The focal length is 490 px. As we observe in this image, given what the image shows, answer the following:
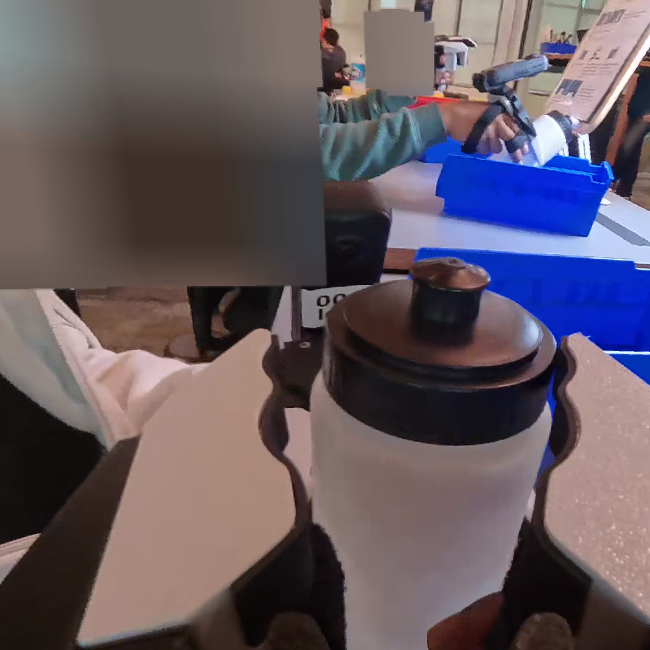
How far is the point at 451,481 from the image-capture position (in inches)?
4.53

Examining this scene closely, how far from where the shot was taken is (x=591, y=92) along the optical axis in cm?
96.7

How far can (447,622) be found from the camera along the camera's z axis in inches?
5.29

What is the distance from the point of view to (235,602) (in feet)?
0.216

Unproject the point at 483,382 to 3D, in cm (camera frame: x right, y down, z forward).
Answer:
(3.8, 1.4, 10.9)

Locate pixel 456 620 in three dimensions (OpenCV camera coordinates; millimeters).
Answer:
(39, 87, 132)

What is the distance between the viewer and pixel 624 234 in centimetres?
83.2

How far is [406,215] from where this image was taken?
87.4 centimetres

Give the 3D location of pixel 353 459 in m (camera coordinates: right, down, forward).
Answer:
(0.009, 0.035, 0.123)

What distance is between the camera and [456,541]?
124 mm

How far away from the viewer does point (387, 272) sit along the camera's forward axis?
0.721 meters

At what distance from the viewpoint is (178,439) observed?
0.093 m
